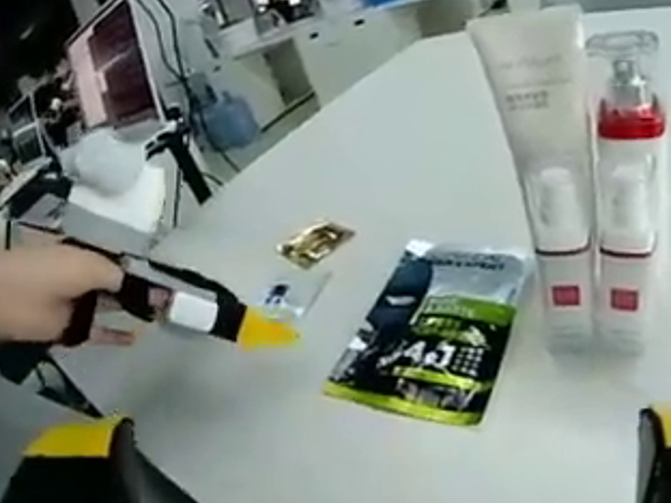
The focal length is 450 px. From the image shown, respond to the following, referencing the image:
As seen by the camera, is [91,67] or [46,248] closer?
[46,248]

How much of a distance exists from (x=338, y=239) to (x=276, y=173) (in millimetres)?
274

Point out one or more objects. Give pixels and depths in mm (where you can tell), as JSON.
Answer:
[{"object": "pouch", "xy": [429, 332], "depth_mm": 304}, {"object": "red collar", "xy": [633, 121], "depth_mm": 182}, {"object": "white tube", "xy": [530, 196]}]

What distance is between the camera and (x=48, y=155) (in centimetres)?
128.9

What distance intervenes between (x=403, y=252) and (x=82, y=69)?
2.517 ft

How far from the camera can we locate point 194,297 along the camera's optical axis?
282 millimetres

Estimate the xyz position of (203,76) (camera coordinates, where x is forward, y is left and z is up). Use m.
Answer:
(3.612, 1.181, 1.494)

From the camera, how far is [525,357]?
0.843 ft

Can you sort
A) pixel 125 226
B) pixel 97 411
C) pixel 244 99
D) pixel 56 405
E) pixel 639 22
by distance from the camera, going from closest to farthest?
pixel 125 226, pixel 56 405, pixel 97 411, pixel 639 22, pixel 244 99

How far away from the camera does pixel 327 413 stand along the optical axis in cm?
28.8

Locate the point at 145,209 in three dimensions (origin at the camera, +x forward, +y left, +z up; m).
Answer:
(0.280, 0.126, 0.026)

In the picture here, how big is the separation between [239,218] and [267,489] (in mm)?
411

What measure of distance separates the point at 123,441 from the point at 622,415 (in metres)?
0.230

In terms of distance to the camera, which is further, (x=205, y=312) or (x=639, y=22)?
(x=639, y=22)

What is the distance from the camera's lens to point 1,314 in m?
0.224

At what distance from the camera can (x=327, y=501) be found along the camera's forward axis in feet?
0.763

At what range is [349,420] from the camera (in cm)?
27.7

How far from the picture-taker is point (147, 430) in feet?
1.103
